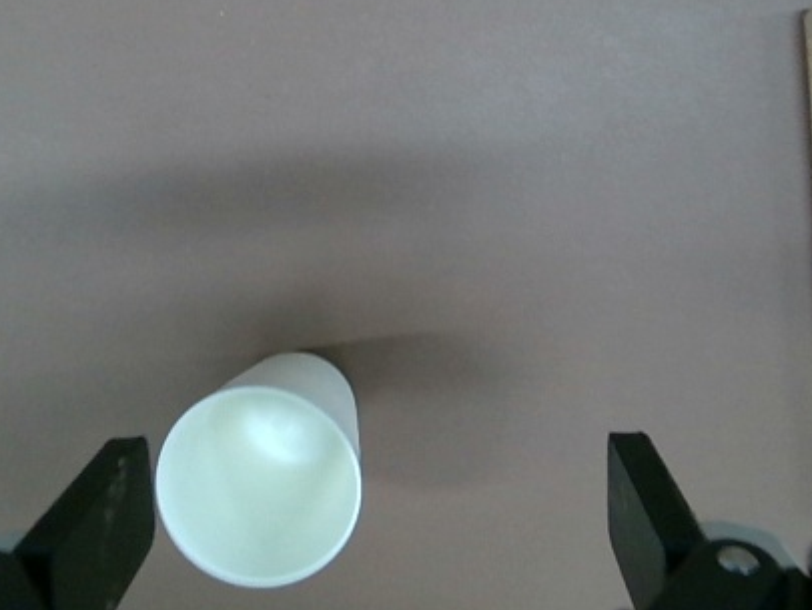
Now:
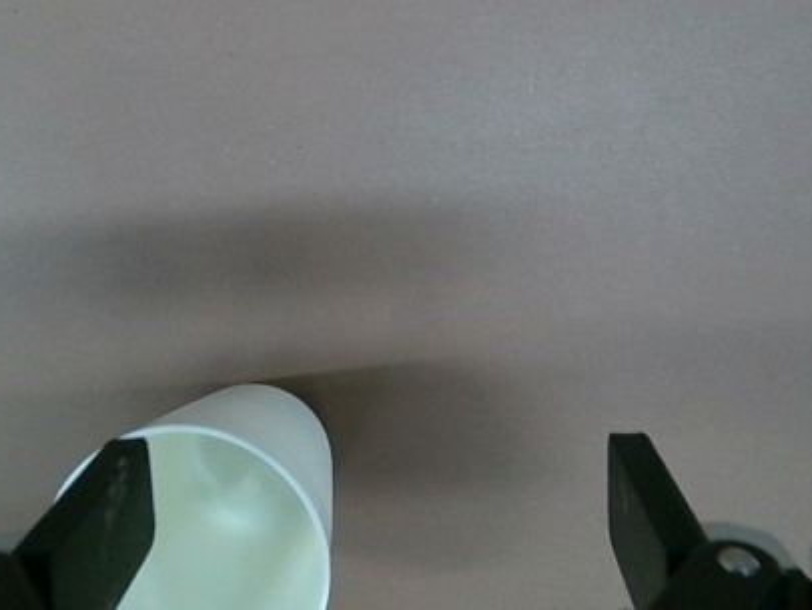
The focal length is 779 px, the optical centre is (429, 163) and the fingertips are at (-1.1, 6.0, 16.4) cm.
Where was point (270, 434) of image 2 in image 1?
[308, 386]
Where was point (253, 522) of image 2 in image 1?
[299, 452]
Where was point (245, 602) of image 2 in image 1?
[299, 509]
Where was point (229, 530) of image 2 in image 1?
[280, 458]
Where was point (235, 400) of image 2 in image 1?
[280, 364]
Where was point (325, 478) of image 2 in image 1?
[352, 418]
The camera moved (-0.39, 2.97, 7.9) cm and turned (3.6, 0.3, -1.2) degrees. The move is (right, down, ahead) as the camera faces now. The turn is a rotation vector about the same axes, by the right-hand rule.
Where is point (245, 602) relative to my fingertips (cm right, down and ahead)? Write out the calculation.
Match in image 1: (299, 509)
Lens distortion: small
Without the rotation = (299, 509) rotated by (-3.6, -0.3, 1.2) degrees = (283, 567)
Shift in x = 283 - 245 = 38 px
Pixels from centre = 283 - 429 = -146 px
Depth = (focal length × move right - pixels from centre × move ahead) / shift = (779 × (-0.39) - (-146) × 7.9) / 38 = (-303.81 - (-1153.4)) / 38 = 849.59 / 38 = 22.4 cm
Right of the camera = (x - centre x) × depth / focal length = (245 - 429) × 22.4 / 779 = -5.3 cm
Down from the camera = (y - centre y) × depth / focal length = (602 - 163) × 22.4 / 779 = 12.6 cm
From the fingertips = (right, down, depth) - fingertips = (-5.3, 12.6, 22.4) - (-1.1, 6.0, 16.4) = (-4.2, 6.6, 6.0) cm
Would closing now pinch that exact spot? no
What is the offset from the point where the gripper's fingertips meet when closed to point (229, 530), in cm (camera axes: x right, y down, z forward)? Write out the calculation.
Match in image 1: (280, 458)
Lens distortion: small
Without the rotation = (280, 458) rotated by (-3.6, -0.3, 1.2) degrees = (265, 512)
Shift in x = 265 - 229 = 36 px
Pixels from centre = 265 - 429 = -164 px
Depth = (focal length × move right - pixels from centre × move ahead) / shift = (779 × (-0.39) - (-164) × 7.9) / 36 = (-303.81 - (-1295.6)) / 36 = 991.79 / 36 = 27.5 cm
Right of the camera ≈ -7.1 cm
Down from the camera ≈ 13.1 cm
From the fingertips = (right, down, depth) - fingertips = (-7.1, 13.1, 27.5) - (-1.1, 6.0, 16.4) = (-6.0, 7.1, 11.1) cm
Would closing now pinch that exact spot? no
